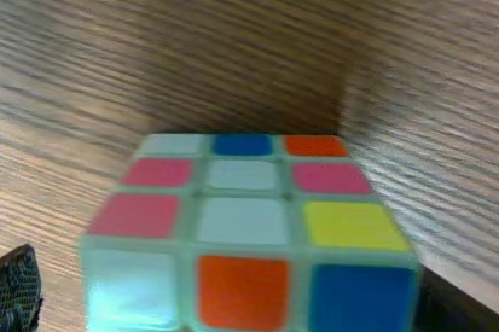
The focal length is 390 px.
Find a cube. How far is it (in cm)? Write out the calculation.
Position in the image: (245, 244)
Edges: (81, 238), (406, 238)
Apparent size = 406 - 81 = 325 px
Real size ~ 5.6 cm
Distance from the camera = focal length * real size / apparent size = 390 * 5.6 / 325 = 6.7 cm
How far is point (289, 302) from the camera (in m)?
0.065
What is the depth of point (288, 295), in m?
0.064
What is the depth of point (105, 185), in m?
0.127
